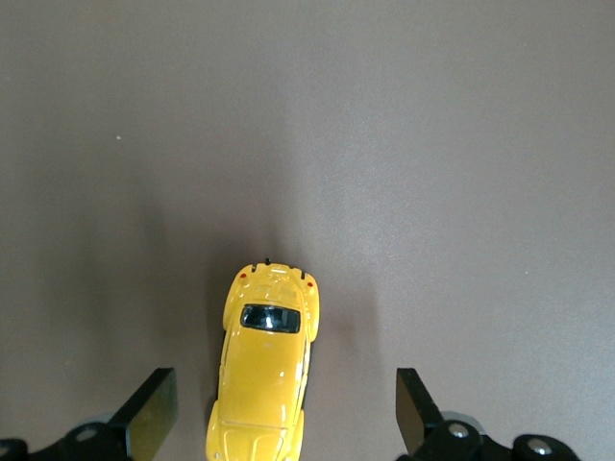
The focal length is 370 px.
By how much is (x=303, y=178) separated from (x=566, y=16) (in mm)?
158

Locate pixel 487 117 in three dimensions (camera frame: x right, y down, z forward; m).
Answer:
(0.092, -0.061, 0.192)

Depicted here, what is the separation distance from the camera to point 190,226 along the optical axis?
188mm

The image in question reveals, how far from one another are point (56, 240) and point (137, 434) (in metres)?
0.115

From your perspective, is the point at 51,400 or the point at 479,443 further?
the point at 51,400

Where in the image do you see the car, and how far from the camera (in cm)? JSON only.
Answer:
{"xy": [264, 369], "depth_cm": 16.1}

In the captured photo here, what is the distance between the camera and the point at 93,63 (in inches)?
7.04

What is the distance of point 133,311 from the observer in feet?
0.622

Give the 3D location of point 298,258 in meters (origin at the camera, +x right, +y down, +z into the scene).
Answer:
(-0.006, 0.012, 0.192)

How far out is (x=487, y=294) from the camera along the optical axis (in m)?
0.199

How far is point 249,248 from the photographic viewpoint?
0.191 m

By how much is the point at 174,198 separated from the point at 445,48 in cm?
15.7

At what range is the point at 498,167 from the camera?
0.637 feet

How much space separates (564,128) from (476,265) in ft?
0.281

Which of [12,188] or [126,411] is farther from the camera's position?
[12,188]

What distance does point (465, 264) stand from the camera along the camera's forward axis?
0.197m

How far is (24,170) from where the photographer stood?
18.1cm

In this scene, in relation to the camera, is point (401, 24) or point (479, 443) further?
point (401, 24)
